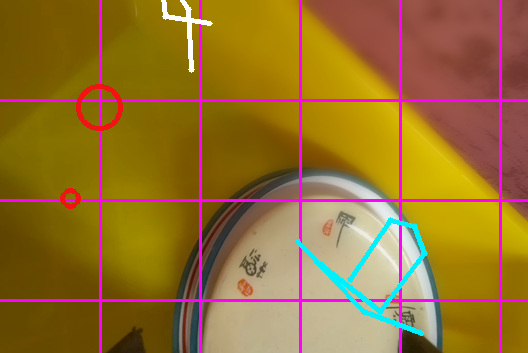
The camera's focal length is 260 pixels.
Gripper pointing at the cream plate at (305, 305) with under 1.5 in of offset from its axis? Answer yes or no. No.
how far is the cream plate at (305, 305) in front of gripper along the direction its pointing 2.3 in.
